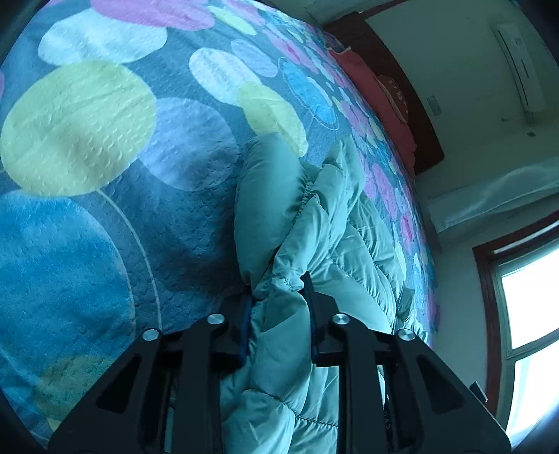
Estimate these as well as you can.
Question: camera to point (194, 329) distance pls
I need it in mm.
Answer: Approximately 68 mm.

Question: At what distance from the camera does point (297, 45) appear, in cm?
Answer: Approximately 44.1 cm.

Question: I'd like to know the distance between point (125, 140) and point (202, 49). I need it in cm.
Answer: Approximately 14.0 cm.

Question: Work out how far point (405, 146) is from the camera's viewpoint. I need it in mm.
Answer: Approximately 1221 mm.

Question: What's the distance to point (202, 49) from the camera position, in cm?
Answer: Approximately 14.8 cm.

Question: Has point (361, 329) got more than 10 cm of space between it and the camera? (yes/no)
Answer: No.

